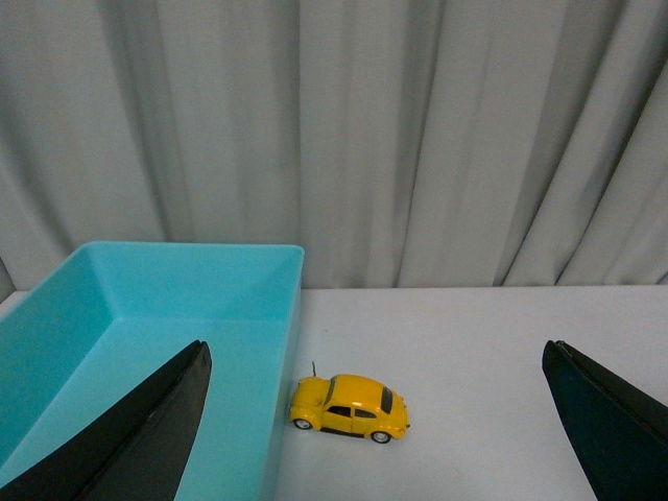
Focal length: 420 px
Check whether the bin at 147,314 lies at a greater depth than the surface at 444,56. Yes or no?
Yes
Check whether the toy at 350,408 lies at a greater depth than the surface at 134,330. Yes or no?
No
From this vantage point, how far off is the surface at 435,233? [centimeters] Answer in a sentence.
The z-distance from the camera to the surface at 435,233 is 50.4cm.
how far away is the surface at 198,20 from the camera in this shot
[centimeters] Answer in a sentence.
The camera sees the surface at 198,20 at a depth of 36.7cm.
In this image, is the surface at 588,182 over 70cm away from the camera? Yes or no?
No
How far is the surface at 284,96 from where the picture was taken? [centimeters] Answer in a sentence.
Seen from the camera, the surface at 284,96 lies at a depth of 41.6cm.
